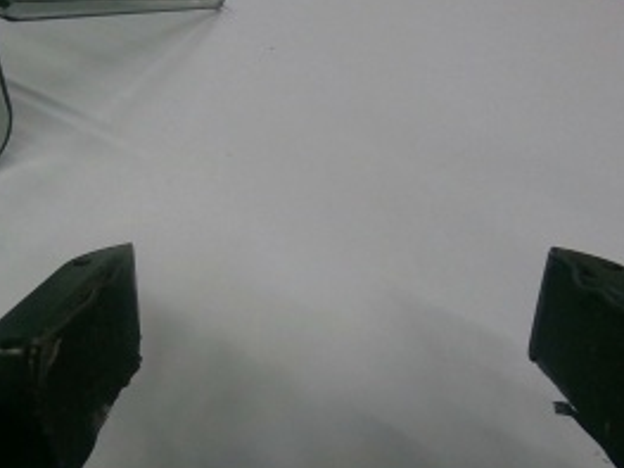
point 506,172 camera depth (centimeters)	20
point 354,438 compared to point 411,72, nearer	point 354,438
spatial distance point 335,22 to point 354,438 (centimeters)	20
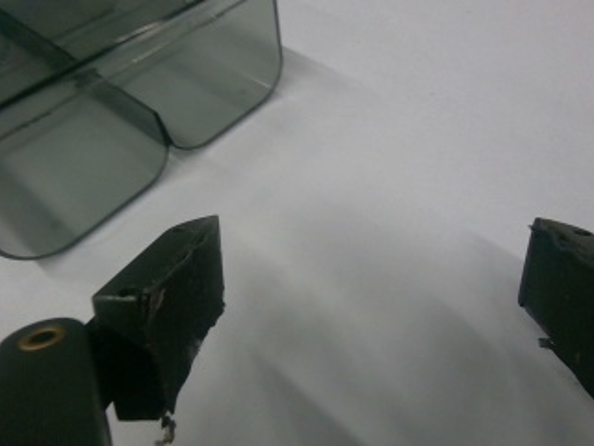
point 268,144 camera depth (centimeters)	17
point 351,424 compared to point 292,54, nearer	point 351,424
spatial distance point 260,84 to point 177,129 (centimeters)	4
